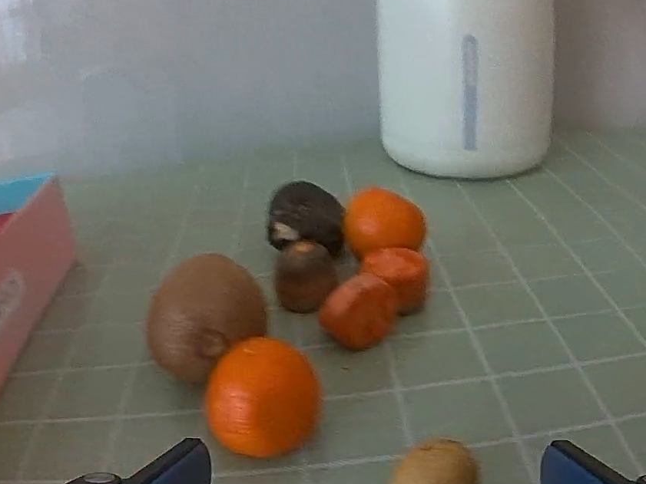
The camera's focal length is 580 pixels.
Query: To bring the large brown kiwi at 205,315 into the middle of the view after focusing on the small tan kiwi at 433,483, should I tell the operator to pan left or right?
A. left
B. right
Result: A
Query: To shift the view from the small tan kiwi at 433,483 toward the orange mandarin at 263,397, should the camera pan left or right?
A. left
B. right
Result: A
Query: Moving your eyes upward from the bottom of the picture, which do you hit first: the small tan kiwi at 433,483 or the large brown kiwi at 205,315?
A. the small tan kiwi
B. the large brown kiwi
Result: A
